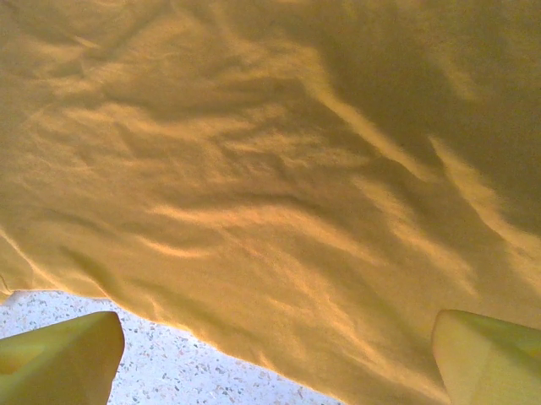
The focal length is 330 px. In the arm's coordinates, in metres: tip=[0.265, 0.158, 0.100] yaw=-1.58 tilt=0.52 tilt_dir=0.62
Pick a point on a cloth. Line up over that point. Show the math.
Cloth: at (286, 179)
Spot straight below the gripper: (329, 264)
Error right in the picture ≈ -0.022 m
Error up in the picture ≈ 0.046 m
Picture right, in the arm's axes = (cos(yaw), sin(yaw)) = (cos(-1.58), sin(-1.58)) = (-0.009, -1.000)
Picture up, in the arm's axes = (-sin(yaw), cos(yaw)) = (1.000, -0.009)
Move = error right · picture right + error up · picture up = -0.022 · (-0.009, -1.000) + 0.046 · (1.000, -0.009) = (0.046, 0.022) m
Target = tip + move = (0.265, 0.158) + (0.046, 0.022) = (0.311, 0.180) m
Length of the move = √(0.046² + 0.022²) = 0.051 m
Lined up already (within 0.02 m)? 0.051 ≥ 0.02, so no
